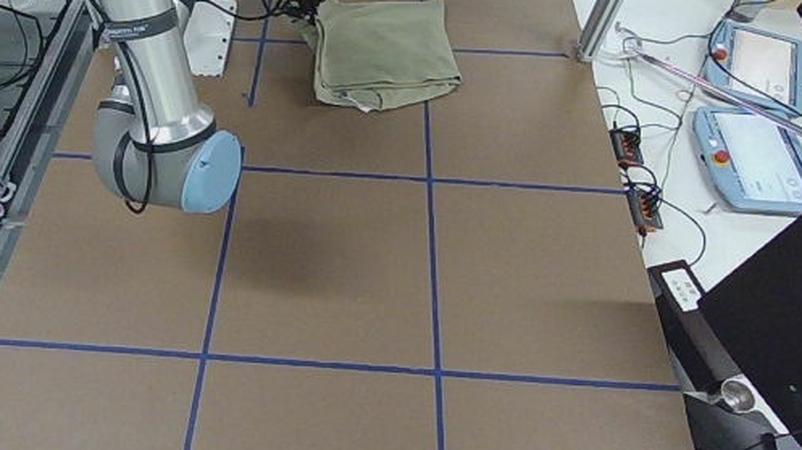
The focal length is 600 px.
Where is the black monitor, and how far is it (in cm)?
(775, 315), 86.6 cm
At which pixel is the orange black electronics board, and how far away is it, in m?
(626, 141), 1.373 m
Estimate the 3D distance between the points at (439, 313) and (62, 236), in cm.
73.0
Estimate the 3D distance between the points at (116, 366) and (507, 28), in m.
1.195
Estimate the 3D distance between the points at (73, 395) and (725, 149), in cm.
146.2
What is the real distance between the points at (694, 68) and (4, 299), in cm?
170.8
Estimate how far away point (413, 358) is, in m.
1.018
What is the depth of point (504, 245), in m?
1.147
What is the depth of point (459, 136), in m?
1.305
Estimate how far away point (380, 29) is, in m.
1.500
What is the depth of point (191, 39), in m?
1.432
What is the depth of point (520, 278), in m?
1.109
